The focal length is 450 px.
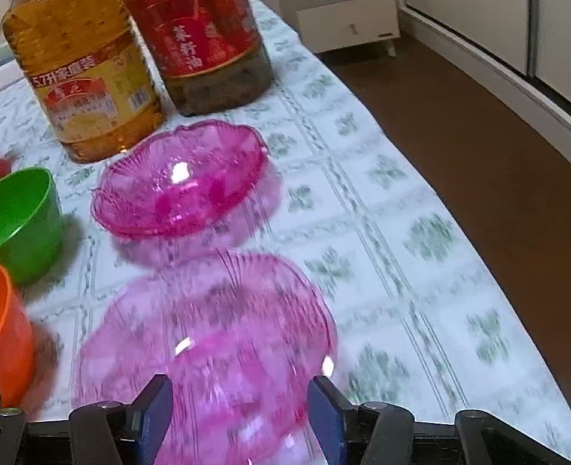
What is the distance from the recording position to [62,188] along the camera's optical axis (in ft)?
1.808

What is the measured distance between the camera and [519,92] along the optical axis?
49.94 inches

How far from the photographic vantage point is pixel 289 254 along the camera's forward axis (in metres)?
0.376

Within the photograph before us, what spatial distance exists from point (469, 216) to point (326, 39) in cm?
96.0

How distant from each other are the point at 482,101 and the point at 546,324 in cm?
90.0

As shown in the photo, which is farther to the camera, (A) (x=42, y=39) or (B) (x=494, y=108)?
(B) (x=494, y=108)

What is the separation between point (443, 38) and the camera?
63.48 inches

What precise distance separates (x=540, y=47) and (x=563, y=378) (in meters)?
0.968

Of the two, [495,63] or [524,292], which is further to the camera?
[495,63]

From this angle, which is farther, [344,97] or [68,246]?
[344,97]

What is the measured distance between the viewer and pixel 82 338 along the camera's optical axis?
13.88 inches

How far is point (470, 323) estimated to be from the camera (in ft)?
0.965

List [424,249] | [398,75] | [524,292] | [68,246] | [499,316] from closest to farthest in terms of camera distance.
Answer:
[499,316] → [424,249] → [68,246] → [524,292] → [398,75]

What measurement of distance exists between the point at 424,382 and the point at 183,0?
48.7cm

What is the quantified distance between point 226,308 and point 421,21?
5.933 feet

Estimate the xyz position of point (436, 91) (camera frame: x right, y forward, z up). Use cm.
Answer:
(55.4, 151.5, 51.8)

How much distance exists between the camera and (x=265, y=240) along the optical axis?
39.4cm

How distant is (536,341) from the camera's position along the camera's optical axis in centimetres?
80.1

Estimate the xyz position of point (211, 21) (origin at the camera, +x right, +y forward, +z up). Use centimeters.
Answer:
(-8.8, 52.0, 26.9)

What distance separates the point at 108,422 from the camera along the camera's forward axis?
3.35 inches

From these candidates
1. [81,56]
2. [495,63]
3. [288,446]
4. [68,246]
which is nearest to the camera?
[288,446]

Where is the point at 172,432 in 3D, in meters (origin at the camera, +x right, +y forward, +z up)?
(-0.075, 0.276, -0.135)

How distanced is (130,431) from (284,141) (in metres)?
0.445
